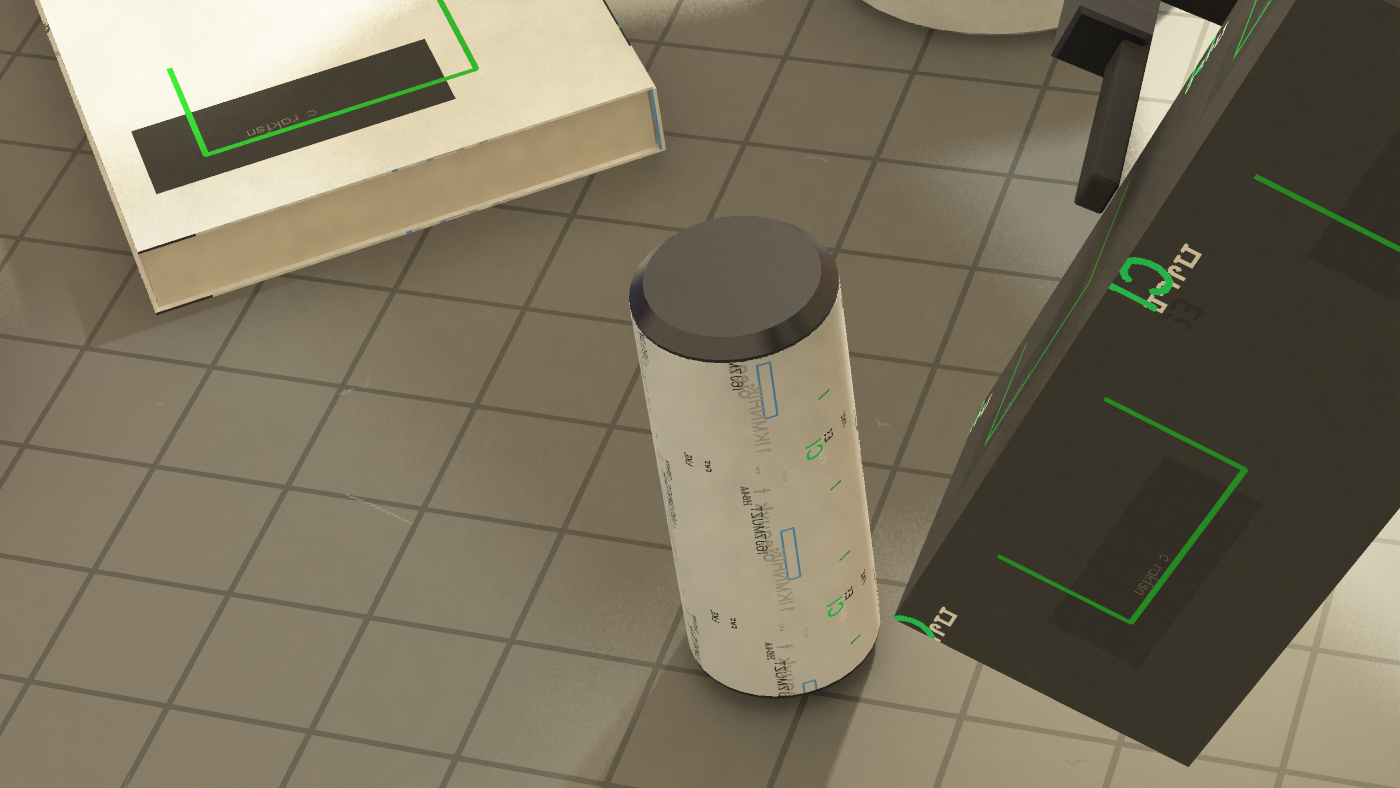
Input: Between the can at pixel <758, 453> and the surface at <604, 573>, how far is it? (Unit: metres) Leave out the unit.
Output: 0.124
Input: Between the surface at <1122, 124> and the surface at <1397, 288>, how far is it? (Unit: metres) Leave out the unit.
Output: 0.085
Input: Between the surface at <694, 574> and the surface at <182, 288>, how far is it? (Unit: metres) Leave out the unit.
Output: 0.244
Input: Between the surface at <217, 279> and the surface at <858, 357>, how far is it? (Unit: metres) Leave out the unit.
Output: 0.204
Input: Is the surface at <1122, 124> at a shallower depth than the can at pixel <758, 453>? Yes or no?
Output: Yes
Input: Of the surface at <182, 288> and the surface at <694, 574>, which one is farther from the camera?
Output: surface at <182, 288>
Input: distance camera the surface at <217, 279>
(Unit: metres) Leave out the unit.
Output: 1.151
